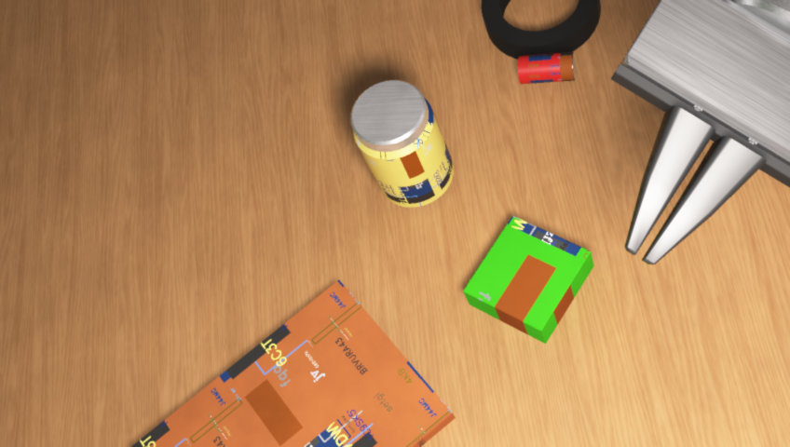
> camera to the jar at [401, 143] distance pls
35.8 inches
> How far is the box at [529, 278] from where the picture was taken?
35.6 inches
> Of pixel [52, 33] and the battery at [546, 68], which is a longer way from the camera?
pixel [52, 33]
